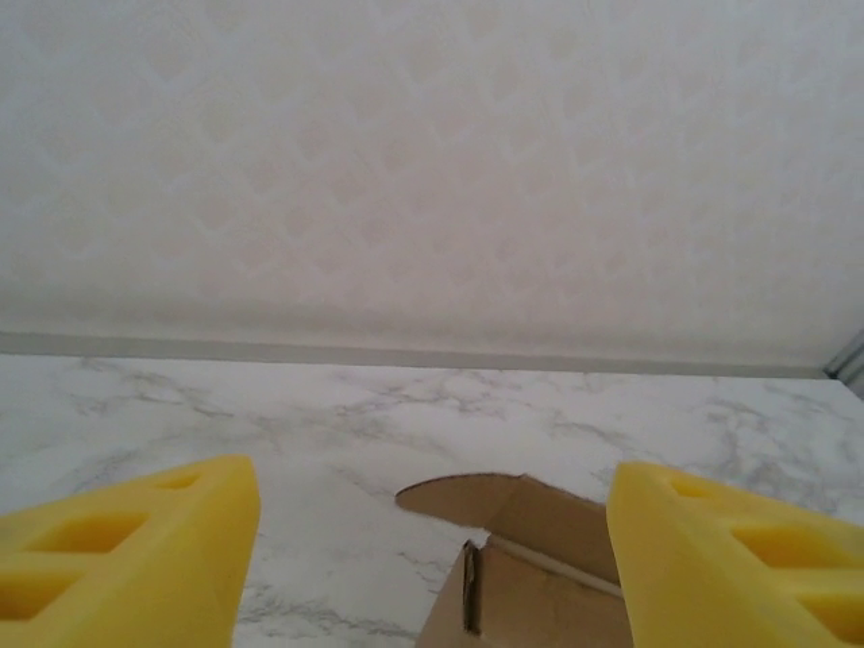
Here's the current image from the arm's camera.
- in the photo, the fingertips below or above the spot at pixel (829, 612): above
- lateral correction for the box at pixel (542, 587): right
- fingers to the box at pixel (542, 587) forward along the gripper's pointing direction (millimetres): 53
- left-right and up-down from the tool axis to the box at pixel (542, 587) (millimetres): 39 right; 108 down
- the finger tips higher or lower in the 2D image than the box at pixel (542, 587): higher
